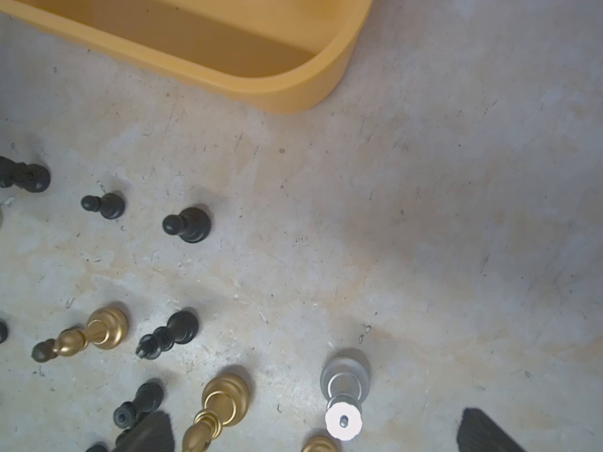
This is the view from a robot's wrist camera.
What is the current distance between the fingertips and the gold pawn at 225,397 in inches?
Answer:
4.6
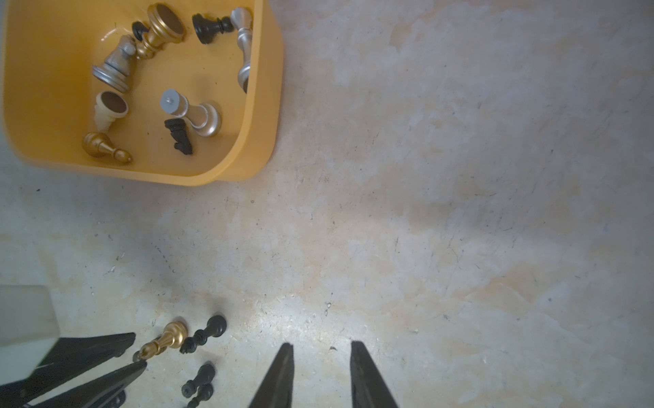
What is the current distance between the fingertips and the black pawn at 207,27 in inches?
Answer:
10.3
